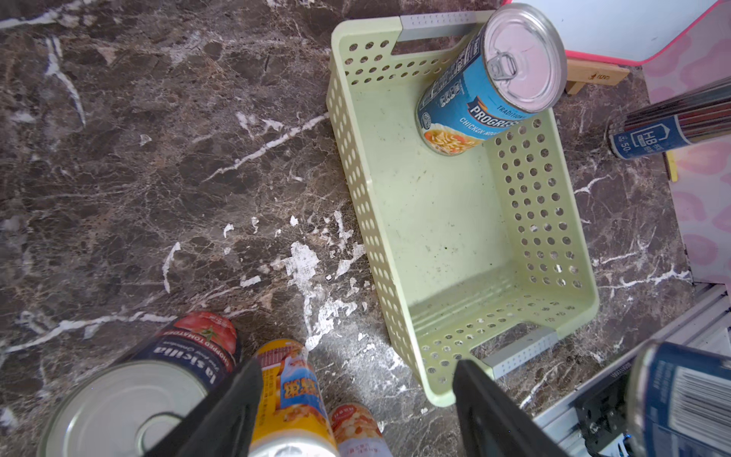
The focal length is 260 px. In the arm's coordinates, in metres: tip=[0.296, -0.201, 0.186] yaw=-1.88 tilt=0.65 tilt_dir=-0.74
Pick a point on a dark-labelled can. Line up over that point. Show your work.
Dark-labelled can: pixel (123, 410)
Spot straight below the gripper: (306, 301)
Offset right in the image ≈ -0.102 m
Offset up in the image ≈ -0.032 m
Image right, in the arm's axes = (cos(yaw), sin(yaw)) = (cos(-1.88), sin(-1.88)) = (-0.304, -0.953)
Image up, in the arm's axes = (-sin(yaw), cos(yaw)) = (0.953, -0.304)
Move = offset right × image right + offset up × image up = -0.102 × (-0.304, -0.953) + (-0.032) × (0.953, -0.304) = (0.001, 0.107) m
Goal = tip + move = (0.296, -0.201) + (0.001, 0.107) = (0.297, -0.094) m
Length of the move = √(0.001² + 0.107²) = 0.107 m
Already lined up (within 0.02 m)? 0.107 ≥ 0.02, so no
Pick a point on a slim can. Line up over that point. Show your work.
Slim can: pixel (359, 437)
Spot straight below the gripper: (306, 301)
Offset right in the image ≈ 0.041 m
Offset up in the image ≈ -0.101 m
Image right, in the arm's axes = (cos(yaw), sin(yaw)) = (cos(-1.88), sin(-1.88)) = (-0.304, -0.953)
Image up, in the arm's axes = (-sin(yaw), cos(yaw)) = (0.953, -0.304)
Move = offset right × image right + offset up × image up = 0.041 × (-0.304, -0.953) + (-0.101) × (0.953, -0.304) = (-0.109, -0.008) m
Goal = tip + move = (0.296, -0.201) + (-0.109, -0.008) = (0.187, -0.209) m
Length of the move = √((-0.109)² + (-0.008)²) = 0.109 m
Already lined up (within 0.02 m)? 0.109 ≥ 0.02, so no
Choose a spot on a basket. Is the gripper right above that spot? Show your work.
Basket: pixel (470, 222)
Spot straight below the gripper: (306, 301)
Offset right in the image ≈ 0.198 m
Offset up in the image ≈ 0.080 m
Image right, in the arm's axes = (cos(yaw), sin(yaw)) = (cos(-1.88), sin(-1.88)) = (-0.304, -0.953)
Image up, in the arm's axes = (-sin(yaw), cos(yaw)) = (0.953, -0.304)
Move = offset right × image right + offset up × image up = 0.198 × (-0.304, -0.953) + 0.080 × (0.953, -0.304) = (0.016, -0.213) m
Goal = tip + move = (0.296, -0.201) + (0.016, -0.213) = (0.312, -0.414) m
Length of the move = √(0.016² + (-0.213)²) = 0.214 m
Lined up (within 0.02 m)? 0.214 ≥ 0.02, so no
